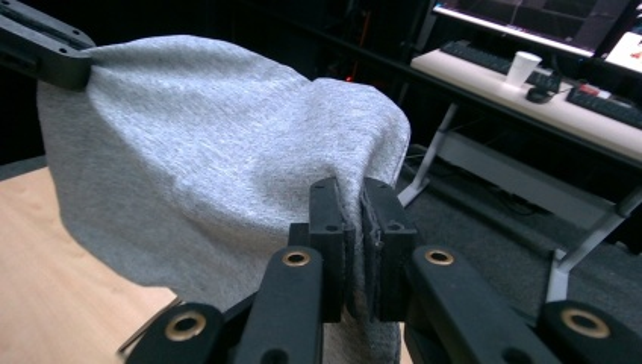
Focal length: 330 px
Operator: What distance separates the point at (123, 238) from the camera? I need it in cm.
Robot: About 19.9 centimeters.
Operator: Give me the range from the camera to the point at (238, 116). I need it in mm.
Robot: About 190 millimeters.
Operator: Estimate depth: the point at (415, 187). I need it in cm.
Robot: About 171.7 centimeters.
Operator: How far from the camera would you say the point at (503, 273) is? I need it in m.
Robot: About 1.429 meters.
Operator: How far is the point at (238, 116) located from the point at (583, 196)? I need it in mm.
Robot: About 1640 millimeters.
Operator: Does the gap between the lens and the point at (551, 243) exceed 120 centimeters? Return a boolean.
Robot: True
